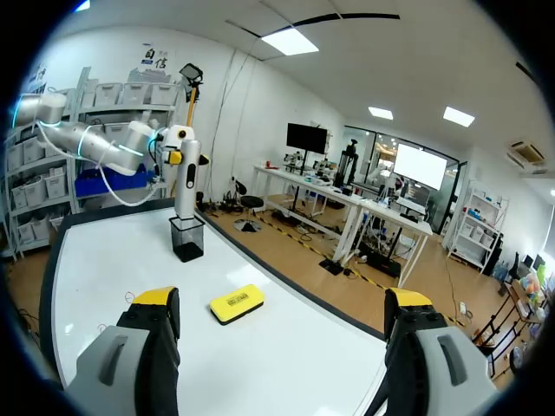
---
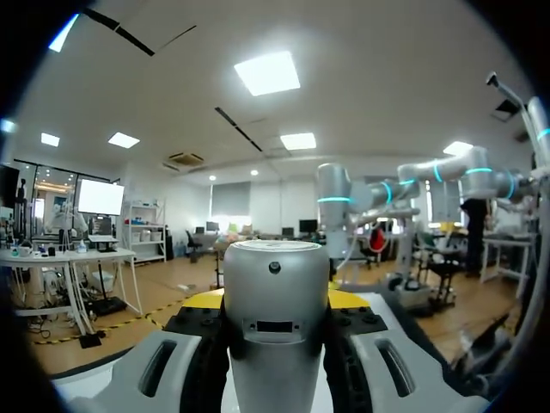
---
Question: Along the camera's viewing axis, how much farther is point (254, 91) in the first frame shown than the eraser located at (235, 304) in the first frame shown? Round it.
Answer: 2.3 m

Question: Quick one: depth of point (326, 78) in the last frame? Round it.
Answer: 1.6 m

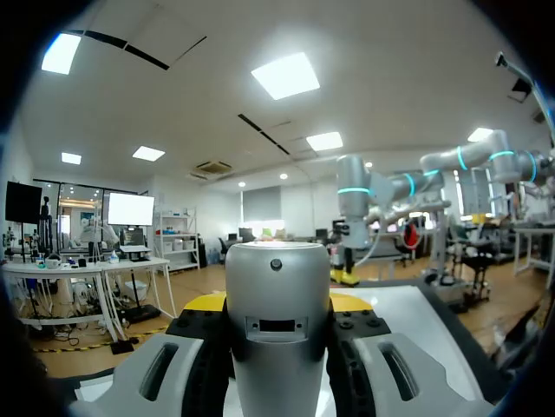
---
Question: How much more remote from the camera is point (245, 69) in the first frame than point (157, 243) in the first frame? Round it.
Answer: 1.8 m

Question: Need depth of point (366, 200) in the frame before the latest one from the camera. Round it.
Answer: 0.6 m

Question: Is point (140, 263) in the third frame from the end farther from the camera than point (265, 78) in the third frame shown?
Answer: No

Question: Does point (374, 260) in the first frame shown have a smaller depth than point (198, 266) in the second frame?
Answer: Yes

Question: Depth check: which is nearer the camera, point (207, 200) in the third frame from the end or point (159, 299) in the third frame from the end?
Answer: Point (159, 299) in the third frame from the end

